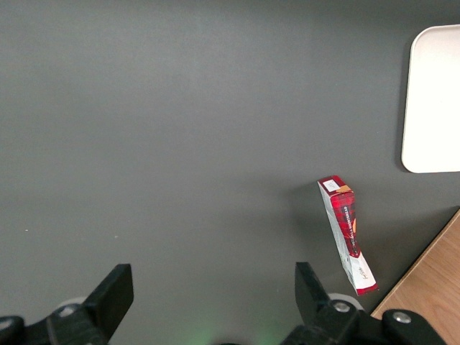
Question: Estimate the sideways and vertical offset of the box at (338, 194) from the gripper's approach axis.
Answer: The gripper should go 19.8 cm right and 3.2 cm down.

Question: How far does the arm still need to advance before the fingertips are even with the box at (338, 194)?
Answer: It's 31.6 cm.

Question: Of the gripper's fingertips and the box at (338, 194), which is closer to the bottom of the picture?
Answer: The gripper's fingertips are nearer the bottom of the picture than the box at (338, 194).

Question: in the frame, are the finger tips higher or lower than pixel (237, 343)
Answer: The finger tips are higher in the frame.

